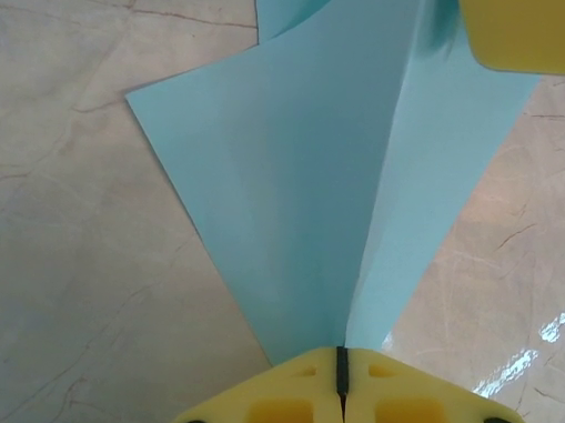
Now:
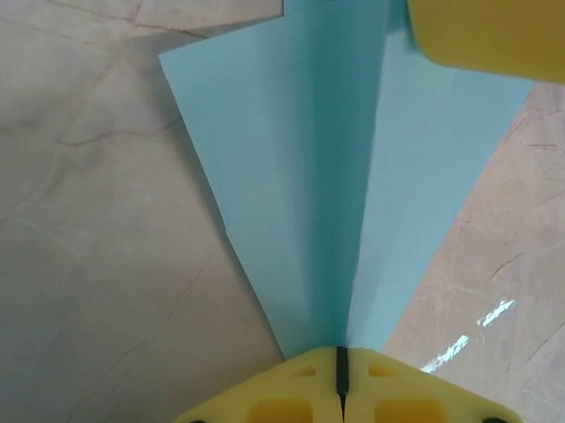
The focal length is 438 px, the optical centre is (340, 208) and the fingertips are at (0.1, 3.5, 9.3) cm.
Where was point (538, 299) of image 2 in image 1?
[558, 272]
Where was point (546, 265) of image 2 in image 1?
[564, 238]
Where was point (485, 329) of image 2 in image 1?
[497, 299]
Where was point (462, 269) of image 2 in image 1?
[466, 236]
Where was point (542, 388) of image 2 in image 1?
out of view
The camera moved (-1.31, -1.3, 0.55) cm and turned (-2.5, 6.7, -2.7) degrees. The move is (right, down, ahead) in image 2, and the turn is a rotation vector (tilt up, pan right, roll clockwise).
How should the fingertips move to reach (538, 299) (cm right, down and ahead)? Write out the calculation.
Same point in image 1: (558, 272)
Lens distortion: small
Corrected for the turn = (558, 272) rotated by (2.5, -6.7, 2.7) degrees = (494, 258)
Disparity in x = 494 − 538 = -44 px
Pixels from centre = 494 − 340 = 154 px
Depth = (focal length × move right − pixels from centre × move ahead) / disparity = (438 × (-1.31) − 154 × 0.55) / (-44) = (-573.78 − 84.7) / (-44) = -658.48 / (-44) = 15.0 cm
Right of the camera = (x − centre x) × depth / focal length = (538 − 340) × 15.0 / 438 = 6.8 cm
Down from the camera = (y − centre y) × depth / focal length = (299 − 208) × 15.0 / 438 = 3.1 cm
From the fingertips = (right, down, depth) − fingertips = (6.8, 3.1, 15.0) − (0.1, 3.5, 9.3) = (6.7, -0.4, 5.7) cm
Would closing now pinch that exact spot? no
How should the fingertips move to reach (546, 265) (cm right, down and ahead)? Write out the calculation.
Same point in image 1: (564, 238)
Lens distortion: small
Corrected for the turn = (564, 238) rotated by (2.5, -6.7, 2.7) degrees = (501, 227)
Disparity in x = 501 − 546 = -45 px
Pixels from centre = 501 − 340 = 161 px
Depth = (focal length × move right − pixels from centre × move ahead) / disparity = (438 × (-1.31) − 161 × 0.55) / (-45) = (-573.78 − 88.55) / (-45) = -662.33 / (-45) = 14.7 cm
Right of the camera = (x − centre x) × depth / focal length = (546 − 340) × 14.7 / 438 = 6.9 cm
Down from the camera = (y − centre y) × depth / focal length = (265 − 208) × 14.7 / 438 = 1.9 cm
From the fingertips = (right, down, depth) − fingertips = (6.9, 1.9, 14.7) − (0.1, 3.5, 9.3) = (6.8, -1.6, 5.4) cm
Would closing now pinch that exact spot? no
